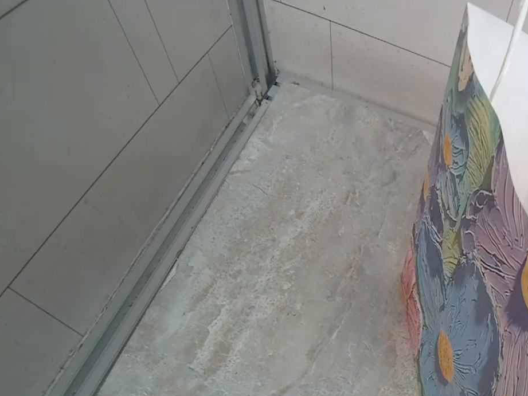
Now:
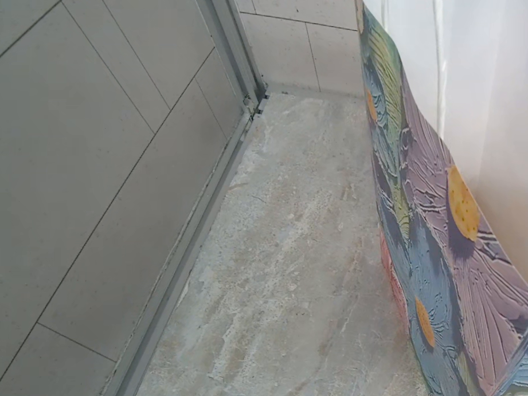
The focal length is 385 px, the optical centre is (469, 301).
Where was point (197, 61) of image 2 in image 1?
[213, 37]
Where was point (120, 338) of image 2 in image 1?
[91, 311]
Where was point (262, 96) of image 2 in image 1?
[272, 82]
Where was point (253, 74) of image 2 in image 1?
[266, 59]
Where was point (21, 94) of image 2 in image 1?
[32, 48]
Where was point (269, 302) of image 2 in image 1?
[260, 297]
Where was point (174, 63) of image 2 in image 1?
[190, 36]
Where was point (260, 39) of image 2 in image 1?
[280, 27]
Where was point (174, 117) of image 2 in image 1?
[182, 90]
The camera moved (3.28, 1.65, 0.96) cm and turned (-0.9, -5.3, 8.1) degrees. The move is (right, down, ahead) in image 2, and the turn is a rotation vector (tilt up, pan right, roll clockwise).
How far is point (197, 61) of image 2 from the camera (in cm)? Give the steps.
Same point in image 1: (213, 37)
Lens distortion: small, but non-square pixels can throw off triangulation
Depth by eye ~ 46.1 cm
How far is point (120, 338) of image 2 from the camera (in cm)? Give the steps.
Same point in image 1: (91, 311)
Lens distortion: small
Without the rotation = (91, 311) rotated by (0.9, 5.3, -8.1) degrees = (160, 351)
Shift in x = 160 - 120 = 40 px
Pixels from centre = 160 - 469 = -309 px
Depth = (focal length * move right - pixels from centre * move ahead) / shift = (385 * 3.28 - (-309) * 0.96) / 40 = (1262.8 - (-296.64)) / 40 = 1559.44 / 40 = 39.0 cm
